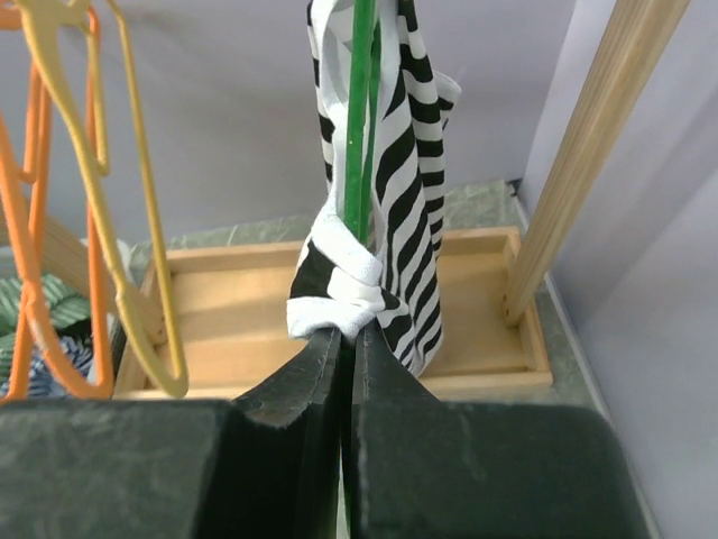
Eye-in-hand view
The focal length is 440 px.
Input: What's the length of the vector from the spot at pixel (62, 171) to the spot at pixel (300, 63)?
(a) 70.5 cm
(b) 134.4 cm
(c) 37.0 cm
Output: c
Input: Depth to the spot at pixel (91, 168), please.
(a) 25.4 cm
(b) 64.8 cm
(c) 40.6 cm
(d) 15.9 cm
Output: a
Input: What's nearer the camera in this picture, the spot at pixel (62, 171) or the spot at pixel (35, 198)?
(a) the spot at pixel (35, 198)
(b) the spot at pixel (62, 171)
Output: a
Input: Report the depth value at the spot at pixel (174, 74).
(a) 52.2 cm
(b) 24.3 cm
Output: a
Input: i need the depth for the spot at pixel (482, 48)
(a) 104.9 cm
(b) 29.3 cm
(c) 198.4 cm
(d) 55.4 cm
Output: d
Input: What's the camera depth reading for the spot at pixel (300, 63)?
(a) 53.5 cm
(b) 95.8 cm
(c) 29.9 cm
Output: a
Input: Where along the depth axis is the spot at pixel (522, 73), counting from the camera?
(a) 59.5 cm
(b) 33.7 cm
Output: a
